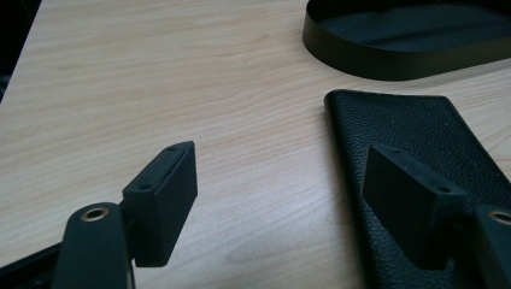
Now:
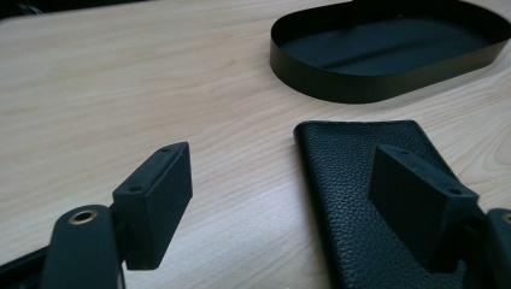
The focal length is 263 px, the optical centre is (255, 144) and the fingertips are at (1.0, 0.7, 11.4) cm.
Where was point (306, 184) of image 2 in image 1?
[335, 147]
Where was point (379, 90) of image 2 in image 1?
[412, 69]
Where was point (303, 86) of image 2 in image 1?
[334, 60]
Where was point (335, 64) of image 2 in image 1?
[369, 42]
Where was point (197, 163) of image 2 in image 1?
[230, 121]
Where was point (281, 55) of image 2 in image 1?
[315, 29]
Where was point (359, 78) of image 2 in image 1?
[393, 54]
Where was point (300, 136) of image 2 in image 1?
[331, 103]
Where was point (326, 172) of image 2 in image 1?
[355, 134]
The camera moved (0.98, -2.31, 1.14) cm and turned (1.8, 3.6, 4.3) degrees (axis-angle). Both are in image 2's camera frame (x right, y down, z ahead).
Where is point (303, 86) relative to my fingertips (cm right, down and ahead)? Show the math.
In image 1: (334, 60)
Lens distortion: small
With the camera's turn undone = (334, 60) rotated by (-1.8, -3.6, -4.3) degrees = (310, 65)
Parallax in y = 65 - 86 = -21 px
Pixels from centre = 65 - 144 = -79 px
Depth = (focal length * move down - pixels from centre * move ahead) / parallax = (263 * (-2.31) - (-79) * 1.14) / (-21) = (-607.53 - (-90.06)) / (-21) = -517.47 / (-21) = 24.6 cm
Right of the camera ≈ 4.5 cm
Down from the camera ≈ -5.6 cm
Offset = (right, down, depth) - fingertips = (4.5, -5.6, 24.6) - (1.0, 0.7, 11.4) = (3.5, -6.3, 13.2) cm
Between the fingers? no
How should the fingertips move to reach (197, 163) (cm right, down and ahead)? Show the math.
In image 1: (230, 121)
Lens distortion: small
With the camera's turn undone = (230, 121) rotated by (-1.8, -3.6, -4.3) degrees = (212, 132)
Parallax in y = 132 - 163 = -31 px
Pixels from centre = 132 - 144 = -12 px
Depth = (focal length * move down - pixels from centre * move ahead) / parallax = (263 * (-2.31) - (-12) * 1.14) / (-31) = (-607.53 - (-13.68)) / (-31) = -593.85 / (-31) = 19.2 cm
Right of the camera = (x - centre x) * depth / focal length = (197 - 255) * 19.2 / 263 = -4.2 cm
Down from the camera = (y - centre y) * depth / focal length = (163 - 144) * 19.2 / 263 = 1.4 cm
Offset = (right, down, depth) - fingertips = (-4.2, 1.4, 19.2) - (1.0, 0.7, 11.4) = (-5.2, 0.7, 7.8) cm
Between the fingers? no
